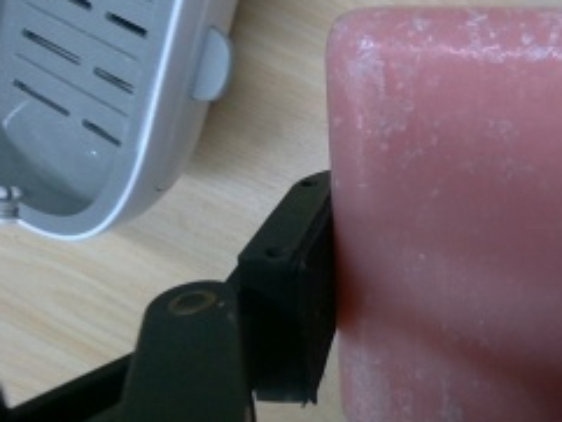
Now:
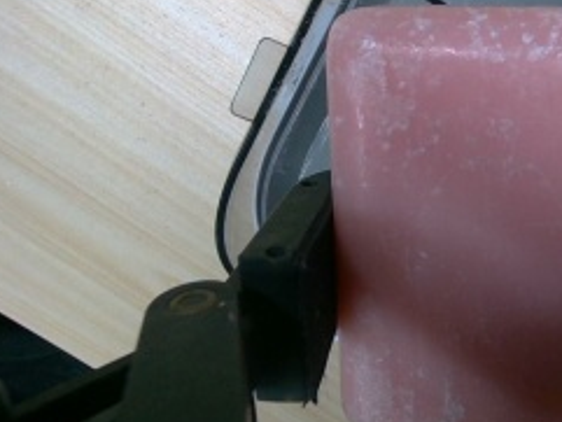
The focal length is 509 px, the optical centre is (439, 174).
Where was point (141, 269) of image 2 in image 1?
out of view
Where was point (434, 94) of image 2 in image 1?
moved
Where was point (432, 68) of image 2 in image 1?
moved
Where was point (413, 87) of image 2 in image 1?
moved
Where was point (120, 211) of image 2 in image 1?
out of view
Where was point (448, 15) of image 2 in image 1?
moved
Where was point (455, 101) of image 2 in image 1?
moved
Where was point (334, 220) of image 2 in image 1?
on the gripper
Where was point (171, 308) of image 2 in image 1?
on the gripper
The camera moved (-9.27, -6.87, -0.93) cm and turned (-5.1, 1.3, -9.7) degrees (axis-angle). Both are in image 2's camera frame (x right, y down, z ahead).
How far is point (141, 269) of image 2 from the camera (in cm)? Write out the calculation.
Match in image 1: out of view, so can't triangulate
Depth ≈ 20.8 cm
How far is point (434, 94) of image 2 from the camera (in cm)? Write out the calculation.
Match in image 1: it moved, so can't triangulate
Depth ≈ 7.3 cm
